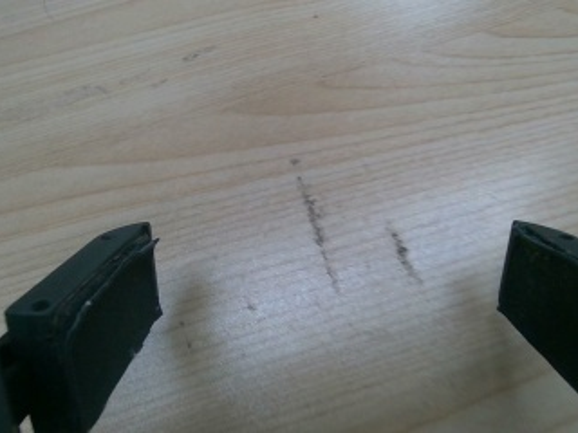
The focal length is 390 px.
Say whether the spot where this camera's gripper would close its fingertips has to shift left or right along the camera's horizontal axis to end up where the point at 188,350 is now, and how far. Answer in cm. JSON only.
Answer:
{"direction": "left", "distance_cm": 3.5}

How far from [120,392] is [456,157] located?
0.384 ft

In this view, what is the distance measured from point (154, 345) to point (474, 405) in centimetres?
8.3

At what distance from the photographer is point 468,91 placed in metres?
0.131

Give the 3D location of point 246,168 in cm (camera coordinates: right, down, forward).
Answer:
(-1.3, -1.5, 12.4)

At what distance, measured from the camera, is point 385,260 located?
0.111 m

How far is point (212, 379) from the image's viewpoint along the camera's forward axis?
101 mm

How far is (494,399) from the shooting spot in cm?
9.7

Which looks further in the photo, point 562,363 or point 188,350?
point 188,350

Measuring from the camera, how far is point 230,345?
0.104 m

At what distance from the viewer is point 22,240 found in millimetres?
117

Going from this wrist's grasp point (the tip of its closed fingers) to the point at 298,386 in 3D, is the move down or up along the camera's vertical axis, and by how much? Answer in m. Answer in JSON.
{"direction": "down", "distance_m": 0.036}

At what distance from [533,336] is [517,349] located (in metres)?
0.024

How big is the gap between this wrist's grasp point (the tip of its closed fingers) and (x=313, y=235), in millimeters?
3

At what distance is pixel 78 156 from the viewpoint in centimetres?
12.8

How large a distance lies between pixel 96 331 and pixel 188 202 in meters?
0.059

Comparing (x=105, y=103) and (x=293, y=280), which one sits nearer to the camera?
(x=293, y=280)

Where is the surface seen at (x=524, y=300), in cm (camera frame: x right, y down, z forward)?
(4.9, 1.8, 8.2)

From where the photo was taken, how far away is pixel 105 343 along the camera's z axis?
69mm

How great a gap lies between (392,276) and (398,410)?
3.4 centimetres

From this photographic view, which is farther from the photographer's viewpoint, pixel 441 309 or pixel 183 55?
pixel 183 55

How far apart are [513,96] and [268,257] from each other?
0.097 metres

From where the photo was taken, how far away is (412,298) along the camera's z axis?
10.7 centimetres

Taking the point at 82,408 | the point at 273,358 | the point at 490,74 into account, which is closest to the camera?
the point at 82,408

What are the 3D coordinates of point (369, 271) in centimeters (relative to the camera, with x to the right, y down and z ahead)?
(2.2, 1.5, 11.0)

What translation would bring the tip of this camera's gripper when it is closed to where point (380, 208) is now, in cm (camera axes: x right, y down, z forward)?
(1.8, -1.0, 0.3)

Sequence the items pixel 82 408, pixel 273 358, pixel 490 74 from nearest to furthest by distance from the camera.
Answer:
pixel 82 408 → pixel 273 358 → pixel 490 74
